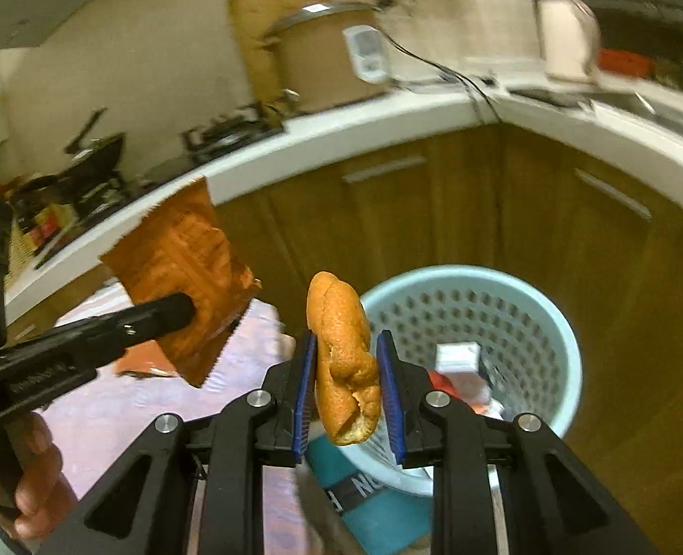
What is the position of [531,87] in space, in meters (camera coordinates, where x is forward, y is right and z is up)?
(0.439, 0.385, 0.383)

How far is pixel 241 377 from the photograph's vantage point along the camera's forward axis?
0.873ft

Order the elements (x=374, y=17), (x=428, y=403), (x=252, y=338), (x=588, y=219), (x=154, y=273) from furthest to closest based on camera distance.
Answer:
(x=374, y=17) → (x=588, y=219) → (x=252, y=338) → (x=154, y=273) → (x=428, y=403)

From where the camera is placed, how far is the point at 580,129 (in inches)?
11.11

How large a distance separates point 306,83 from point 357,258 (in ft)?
1.24

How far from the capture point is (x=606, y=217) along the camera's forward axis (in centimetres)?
31.2

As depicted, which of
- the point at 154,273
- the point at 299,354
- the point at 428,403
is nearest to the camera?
the point at 428,403

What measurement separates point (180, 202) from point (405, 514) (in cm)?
49.1

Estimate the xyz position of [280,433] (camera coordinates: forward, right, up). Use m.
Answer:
(0.071, -0.016, -0.041)

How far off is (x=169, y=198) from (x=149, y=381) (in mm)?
242

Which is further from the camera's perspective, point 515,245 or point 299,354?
point 515,245

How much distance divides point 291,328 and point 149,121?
0.84 m

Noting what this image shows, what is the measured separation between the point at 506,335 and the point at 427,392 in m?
0.34

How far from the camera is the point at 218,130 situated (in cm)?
62.4

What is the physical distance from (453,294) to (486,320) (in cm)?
6.1

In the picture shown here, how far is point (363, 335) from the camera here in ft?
0.39

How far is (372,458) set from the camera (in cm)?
22.3

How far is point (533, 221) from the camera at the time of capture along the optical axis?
494 millimetres

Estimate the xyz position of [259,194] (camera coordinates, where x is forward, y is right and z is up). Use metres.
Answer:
(0.471, -0.134, 0.134)

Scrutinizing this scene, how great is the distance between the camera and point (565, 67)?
0.46 meters

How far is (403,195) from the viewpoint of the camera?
20.92 inches

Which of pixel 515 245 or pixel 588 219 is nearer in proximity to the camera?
pixel 588 219

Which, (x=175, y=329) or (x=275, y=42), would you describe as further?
(x=275, y=42)
